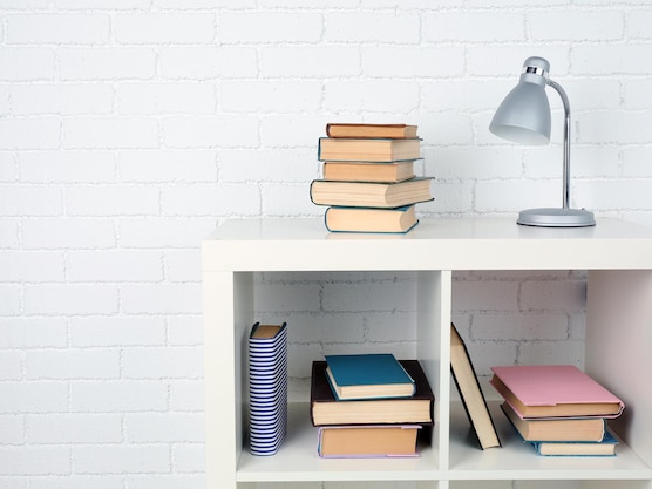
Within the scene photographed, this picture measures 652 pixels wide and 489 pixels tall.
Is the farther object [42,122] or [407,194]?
[42,122]

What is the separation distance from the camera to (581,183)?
6.82 feet

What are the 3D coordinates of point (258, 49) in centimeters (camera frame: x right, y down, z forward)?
(-16, -46, 204)

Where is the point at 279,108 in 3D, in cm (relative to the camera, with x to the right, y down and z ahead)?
(-11, -33, 206)

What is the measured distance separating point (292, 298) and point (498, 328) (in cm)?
52

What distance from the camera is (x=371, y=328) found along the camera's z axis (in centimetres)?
213

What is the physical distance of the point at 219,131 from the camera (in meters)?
2.07

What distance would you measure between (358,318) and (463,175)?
17.3 inches

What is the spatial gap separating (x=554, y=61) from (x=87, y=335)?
1324mm

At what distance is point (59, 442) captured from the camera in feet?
7.13

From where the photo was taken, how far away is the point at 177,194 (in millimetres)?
2085

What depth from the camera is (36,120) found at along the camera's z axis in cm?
207

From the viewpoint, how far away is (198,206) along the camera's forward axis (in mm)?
2088

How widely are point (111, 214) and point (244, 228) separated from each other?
0.44 metres

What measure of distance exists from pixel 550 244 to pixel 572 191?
542mm

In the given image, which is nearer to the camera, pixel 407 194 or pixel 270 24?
pixel 407 194

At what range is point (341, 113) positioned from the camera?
6.75ft

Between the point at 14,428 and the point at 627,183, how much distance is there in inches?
64.7

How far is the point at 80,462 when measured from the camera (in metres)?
2.18

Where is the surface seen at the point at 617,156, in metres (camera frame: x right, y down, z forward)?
(0.71, -0.21, 2.07)
